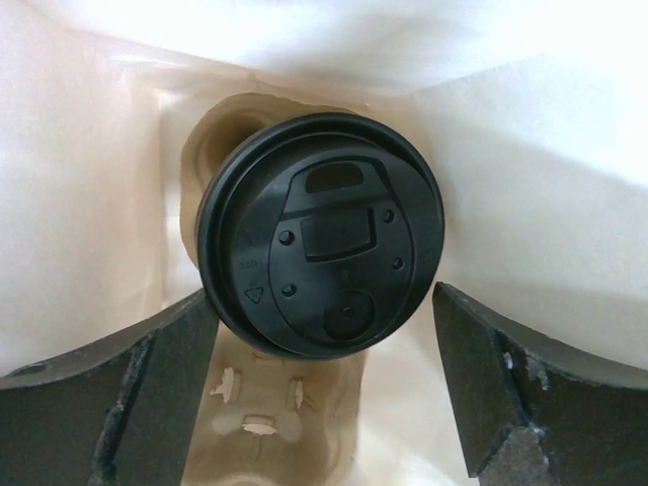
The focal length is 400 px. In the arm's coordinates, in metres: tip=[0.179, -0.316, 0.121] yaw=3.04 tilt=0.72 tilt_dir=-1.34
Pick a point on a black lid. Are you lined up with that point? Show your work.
Black lid: pixel (320, 223)
Where the gripper would land if lowered straight down: (325, 294)
Gap right in the picture ≈ 0.006 m
Gap up in the picture ≈ 0.031 m
Picture right, in the arm's axes = (cos(yaw), sin(yaw)) = (cos(3.04), sin(3.04)) = (-0.995, 0.101)
Picture up, in the arm's axes = (-sin(yaw), cos(yaw)) = (-0.101, -0.995)
Move = gap right × picture right + gap up × picture up = 0.006 × (-0.995, 0.101) + 0.031 × (-0.101, -0.995) = (-0.009, -0.030) m
New position = tip + move = (0.179, -0.316) + (-0.009, -0.030) = (0.170, -0.346) m
Distance to move = √((-0.009)² + (-0.030)²) = 0.031 m
Lined up (within 0.02 m)? 0.031 ≥ 0.02, so no
